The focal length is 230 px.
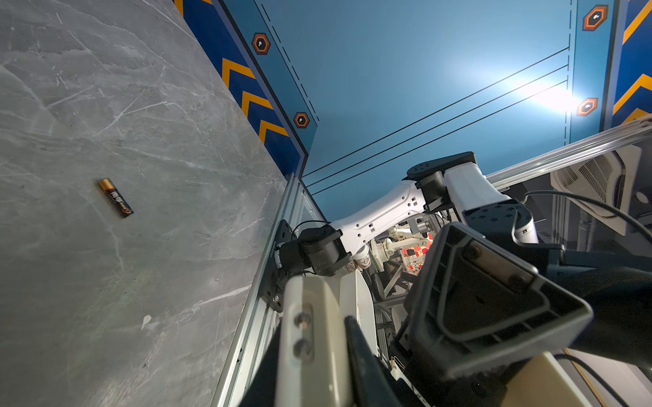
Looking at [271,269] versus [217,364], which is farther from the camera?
[271,269]

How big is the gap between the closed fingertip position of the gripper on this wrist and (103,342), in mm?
237

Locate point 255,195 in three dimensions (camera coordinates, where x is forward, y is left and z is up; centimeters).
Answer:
(50.7, 13.8, 0.9)

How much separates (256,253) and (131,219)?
220 mm

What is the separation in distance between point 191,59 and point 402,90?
49.7 centimetres

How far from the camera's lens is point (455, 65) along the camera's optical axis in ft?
1.827

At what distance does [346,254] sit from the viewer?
43.1 centimetres

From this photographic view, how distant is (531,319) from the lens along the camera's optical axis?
94 millimetres

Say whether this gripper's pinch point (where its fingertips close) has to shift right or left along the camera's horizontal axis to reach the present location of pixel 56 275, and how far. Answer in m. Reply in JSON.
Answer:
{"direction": "left", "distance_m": 0.224}

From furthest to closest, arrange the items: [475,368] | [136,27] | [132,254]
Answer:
[136,27] → [132,254] → [475,368]

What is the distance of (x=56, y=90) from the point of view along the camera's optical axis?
9.47 inches

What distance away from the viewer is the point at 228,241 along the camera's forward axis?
0.387 m

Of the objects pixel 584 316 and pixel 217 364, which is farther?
pixel 217 364

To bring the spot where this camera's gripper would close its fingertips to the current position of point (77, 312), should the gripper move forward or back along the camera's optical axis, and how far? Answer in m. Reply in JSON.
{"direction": "forward", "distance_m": 0.106}

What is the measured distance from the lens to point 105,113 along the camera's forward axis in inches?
10.94

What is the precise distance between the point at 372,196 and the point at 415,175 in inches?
12.57

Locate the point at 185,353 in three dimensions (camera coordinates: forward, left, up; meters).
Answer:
(0.269, 0.155, -0.170)

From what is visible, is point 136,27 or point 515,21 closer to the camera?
point 136,27

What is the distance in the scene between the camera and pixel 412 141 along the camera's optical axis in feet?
2.191

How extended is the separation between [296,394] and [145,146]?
361 millimetres

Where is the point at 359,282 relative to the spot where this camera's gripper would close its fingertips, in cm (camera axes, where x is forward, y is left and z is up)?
(72.5, -15.0, -22.8)

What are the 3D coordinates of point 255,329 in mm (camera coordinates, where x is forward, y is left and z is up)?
(379, 103, -202)

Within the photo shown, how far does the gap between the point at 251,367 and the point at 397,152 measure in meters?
0.610

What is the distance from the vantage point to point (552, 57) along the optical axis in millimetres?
534

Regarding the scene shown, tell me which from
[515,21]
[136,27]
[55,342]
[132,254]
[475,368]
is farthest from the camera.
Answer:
[515,21]

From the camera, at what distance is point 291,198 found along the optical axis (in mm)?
664

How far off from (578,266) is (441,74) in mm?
528
